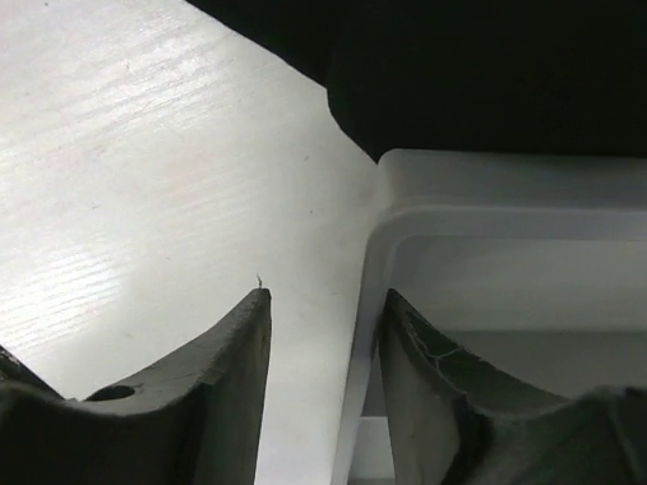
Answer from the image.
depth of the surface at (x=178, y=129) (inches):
6.0
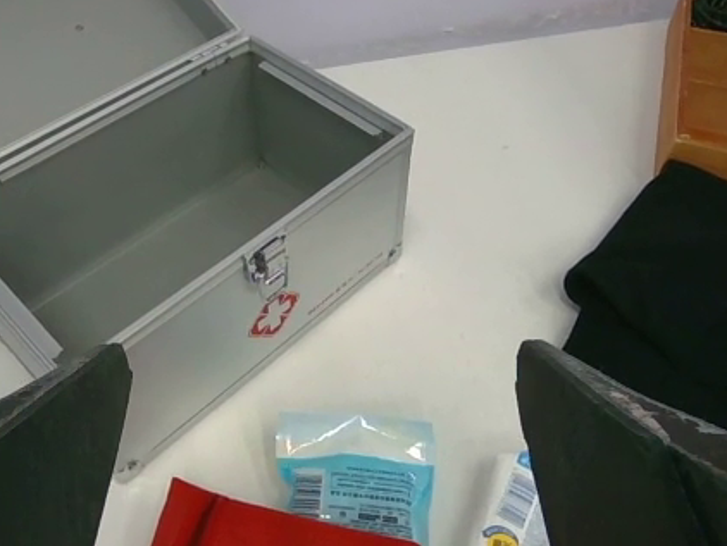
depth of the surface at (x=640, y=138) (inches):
23.6
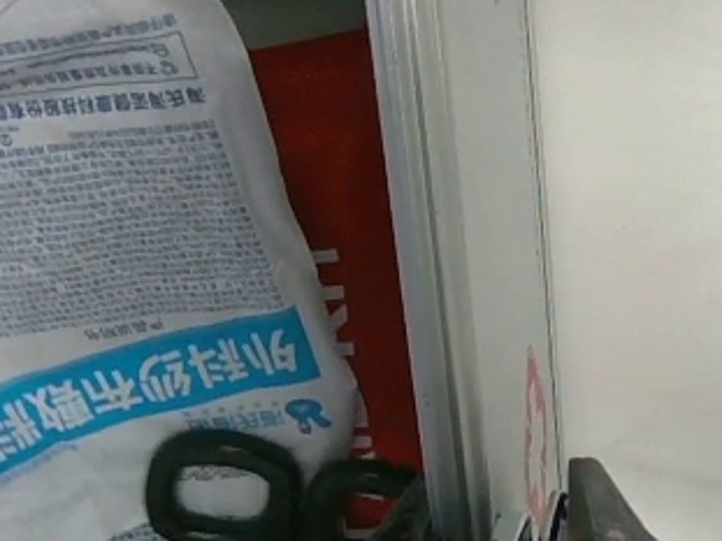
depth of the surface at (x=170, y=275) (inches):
6.9
